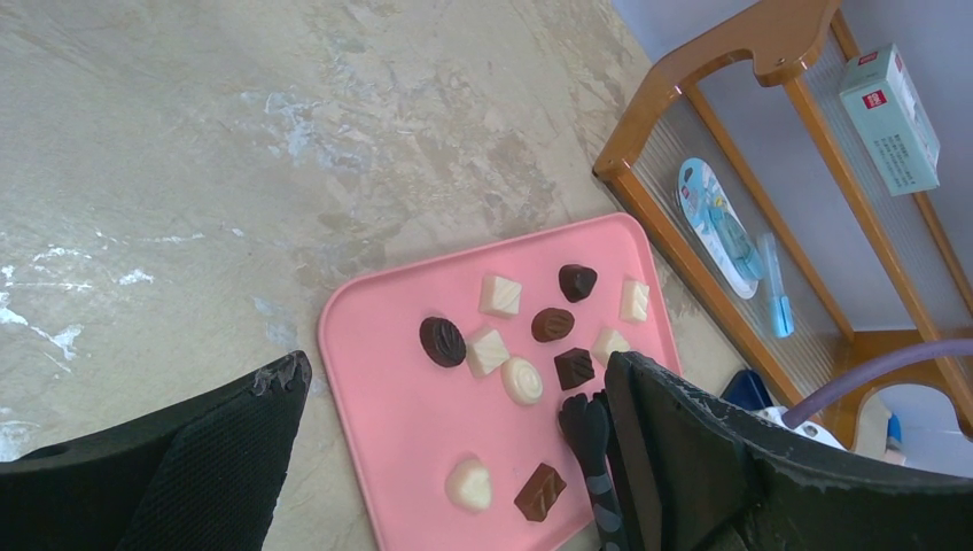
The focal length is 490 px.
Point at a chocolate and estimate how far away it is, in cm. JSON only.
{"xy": [535, 499], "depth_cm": 33.9}
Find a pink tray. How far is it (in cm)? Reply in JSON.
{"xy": [427, 416], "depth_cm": 31.4}
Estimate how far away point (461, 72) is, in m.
0.367
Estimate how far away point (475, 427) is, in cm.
33.3
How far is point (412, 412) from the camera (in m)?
0.309
